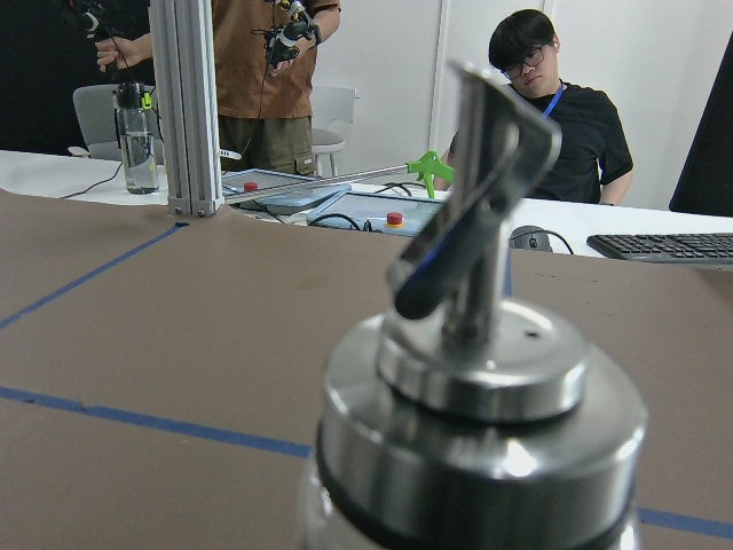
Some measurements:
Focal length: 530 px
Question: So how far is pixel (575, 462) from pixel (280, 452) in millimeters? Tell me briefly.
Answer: Best guess: 260 millimeters.

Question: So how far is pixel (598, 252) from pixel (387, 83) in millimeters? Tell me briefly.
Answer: Best guess: 1729 millimeters.

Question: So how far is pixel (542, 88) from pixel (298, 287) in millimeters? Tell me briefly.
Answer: Best guess: 1402 millimeters.

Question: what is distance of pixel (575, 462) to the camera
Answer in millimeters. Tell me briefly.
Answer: Depth: 69 millimeters.

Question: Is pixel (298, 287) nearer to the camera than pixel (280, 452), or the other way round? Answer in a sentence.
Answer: It's pixel (280, 452).

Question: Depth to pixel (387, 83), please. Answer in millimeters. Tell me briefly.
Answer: Roughly 2425 millimeters from the viewpoint.

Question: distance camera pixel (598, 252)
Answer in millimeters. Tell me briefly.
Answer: Close to 945 millimeters.

